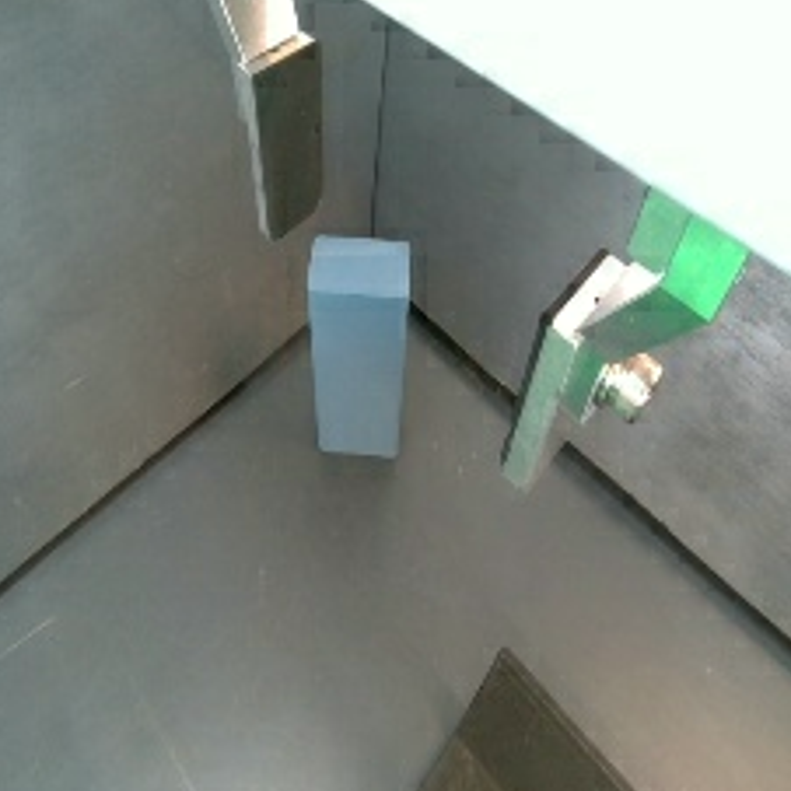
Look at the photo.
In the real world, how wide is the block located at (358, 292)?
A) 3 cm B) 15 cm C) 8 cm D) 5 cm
D
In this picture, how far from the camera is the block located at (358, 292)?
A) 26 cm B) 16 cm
A
